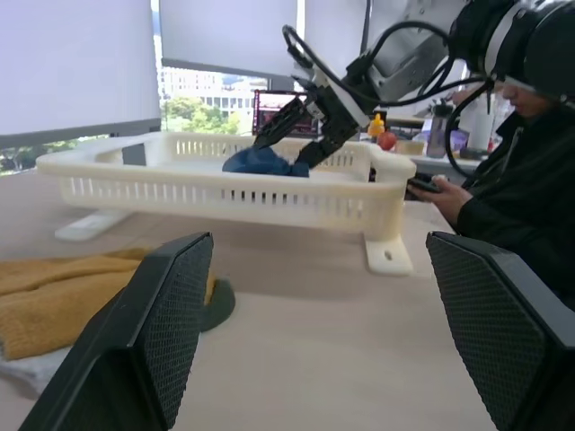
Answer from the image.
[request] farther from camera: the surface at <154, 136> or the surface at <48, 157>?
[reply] The surface at <154, 136>.
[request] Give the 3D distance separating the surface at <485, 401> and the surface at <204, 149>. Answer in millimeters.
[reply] Approximately 528 millimeters.
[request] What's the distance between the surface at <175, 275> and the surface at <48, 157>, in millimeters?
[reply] Approximately 333 millimeters.
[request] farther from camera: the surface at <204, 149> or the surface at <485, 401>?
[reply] The surface at <204, 149>.
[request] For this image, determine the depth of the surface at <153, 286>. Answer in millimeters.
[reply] Approximately 68 millimeters.
